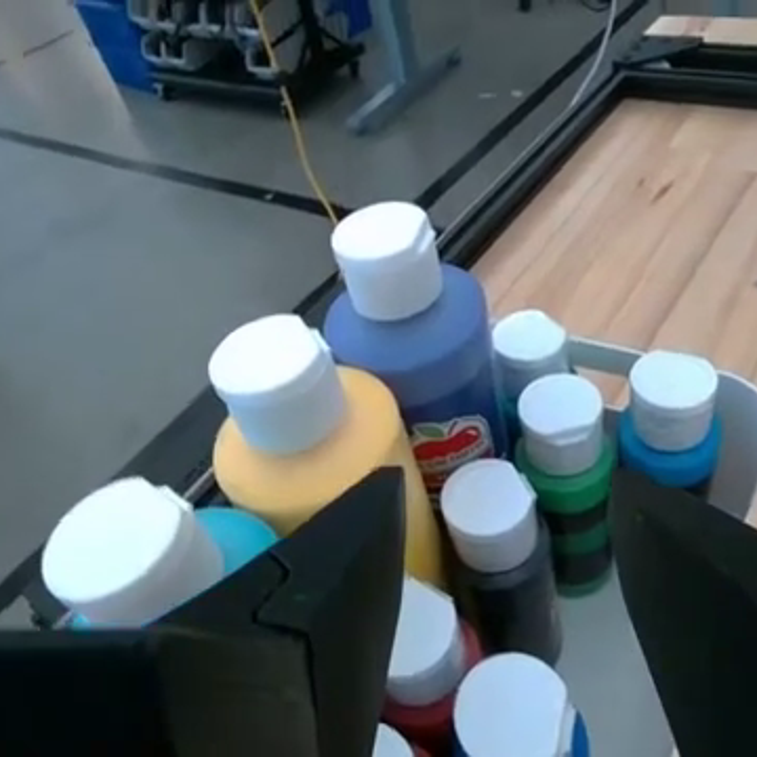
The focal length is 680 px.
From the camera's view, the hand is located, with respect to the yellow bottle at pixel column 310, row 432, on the right.
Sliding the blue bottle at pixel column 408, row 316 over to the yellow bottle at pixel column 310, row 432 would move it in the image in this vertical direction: down.
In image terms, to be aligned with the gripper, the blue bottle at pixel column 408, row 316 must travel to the right.
